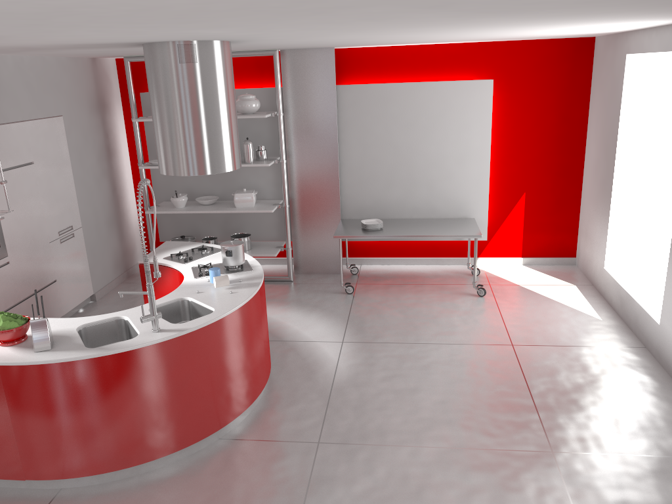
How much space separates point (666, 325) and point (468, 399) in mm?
1722

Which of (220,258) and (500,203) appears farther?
(500,203)

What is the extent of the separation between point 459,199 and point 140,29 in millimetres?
4470

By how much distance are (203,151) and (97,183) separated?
283cm

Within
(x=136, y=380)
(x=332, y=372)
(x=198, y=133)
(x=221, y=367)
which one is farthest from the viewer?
(x=332, y=372)

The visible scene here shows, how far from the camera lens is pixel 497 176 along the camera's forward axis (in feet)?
22.5

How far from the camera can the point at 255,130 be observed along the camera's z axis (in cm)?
673

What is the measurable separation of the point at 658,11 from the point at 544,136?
11.6 ft

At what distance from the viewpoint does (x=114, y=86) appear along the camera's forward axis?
6.95 metres

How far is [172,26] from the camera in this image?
288 cm

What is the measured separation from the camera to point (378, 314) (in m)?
5.87

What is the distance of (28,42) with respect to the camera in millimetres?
3587

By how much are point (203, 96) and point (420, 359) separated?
273 cm

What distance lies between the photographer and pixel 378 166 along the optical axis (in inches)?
263

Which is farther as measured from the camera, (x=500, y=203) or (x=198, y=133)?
(x=500, y=203)

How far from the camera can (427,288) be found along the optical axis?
6.50 metres

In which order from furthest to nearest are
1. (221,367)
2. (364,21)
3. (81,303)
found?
1. (81,303)
2. (221,367)
3. (364,21)

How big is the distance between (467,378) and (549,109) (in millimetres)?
3538

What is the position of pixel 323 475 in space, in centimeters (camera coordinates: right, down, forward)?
(-7, 137, 356)

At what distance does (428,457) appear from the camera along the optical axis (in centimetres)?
369

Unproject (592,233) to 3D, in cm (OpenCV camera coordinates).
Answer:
(282, -21, 641)

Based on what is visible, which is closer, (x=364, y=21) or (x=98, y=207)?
(x=364, y=21)

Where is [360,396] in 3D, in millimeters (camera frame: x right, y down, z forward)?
(186, 1094, 4401)
